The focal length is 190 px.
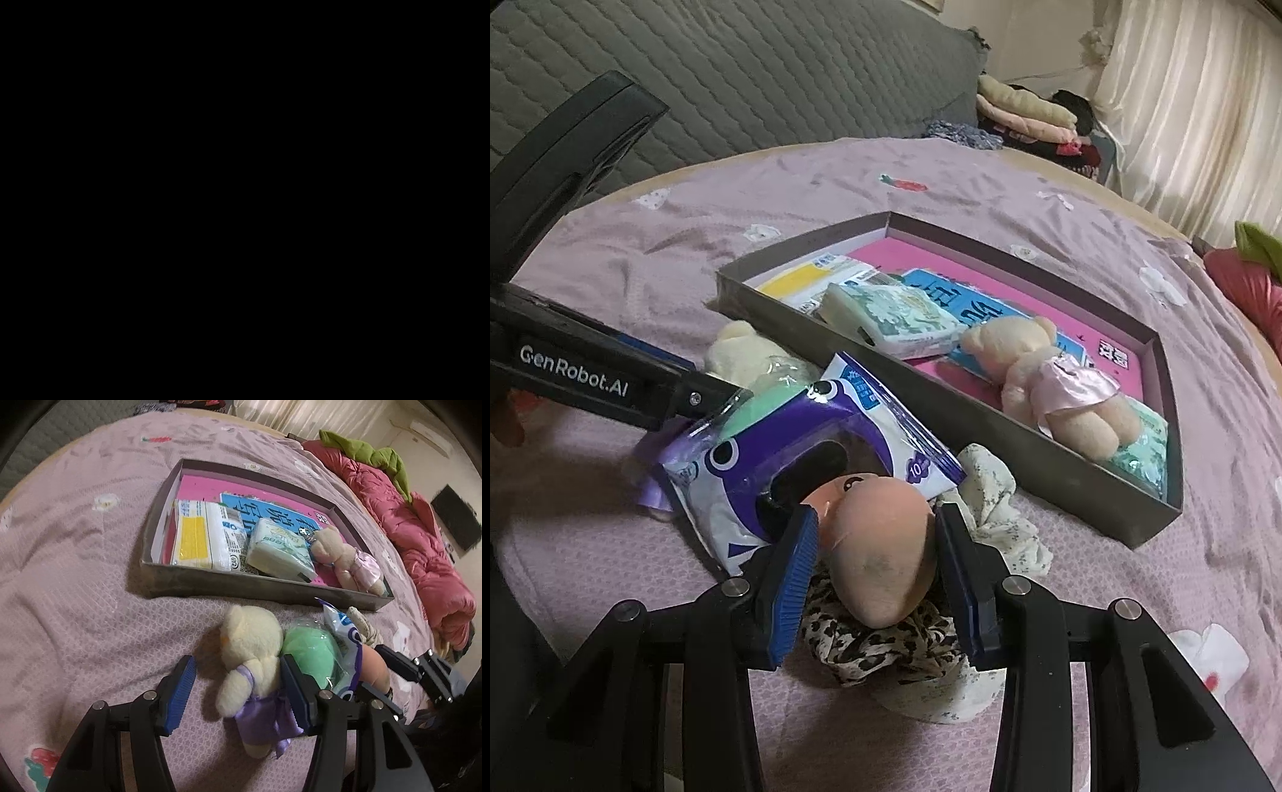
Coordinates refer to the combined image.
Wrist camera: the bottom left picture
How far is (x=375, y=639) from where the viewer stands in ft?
0.510

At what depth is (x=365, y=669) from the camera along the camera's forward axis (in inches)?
4.55

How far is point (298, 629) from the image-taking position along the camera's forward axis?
0.118m

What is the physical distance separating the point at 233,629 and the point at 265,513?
7.36 inches

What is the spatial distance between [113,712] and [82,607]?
0.075 m

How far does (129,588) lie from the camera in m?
0.117

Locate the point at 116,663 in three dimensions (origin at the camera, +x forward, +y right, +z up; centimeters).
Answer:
(9.3, -7.5, -3.2)

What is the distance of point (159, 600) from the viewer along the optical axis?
0.115 meters

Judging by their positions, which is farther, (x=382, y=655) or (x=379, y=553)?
(x=379, y=553)

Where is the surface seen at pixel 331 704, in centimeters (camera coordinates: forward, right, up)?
(6.6, 4.0, -4.1)

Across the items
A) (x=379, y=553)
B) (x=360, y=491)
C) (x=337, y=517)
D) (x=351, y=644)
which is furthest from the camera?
(x=360, y=491)

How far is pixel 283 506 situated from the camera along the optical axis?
254mm

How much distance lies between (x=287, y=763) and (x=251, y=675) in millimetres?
86

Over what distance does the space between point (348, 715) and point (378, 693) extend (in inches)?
2.86

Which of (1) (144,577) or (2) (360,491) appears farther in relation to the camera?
(2) (360,491)

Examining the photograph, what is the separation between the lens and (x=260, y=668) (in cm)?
10.2

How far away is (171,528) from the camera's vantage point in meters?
0.145
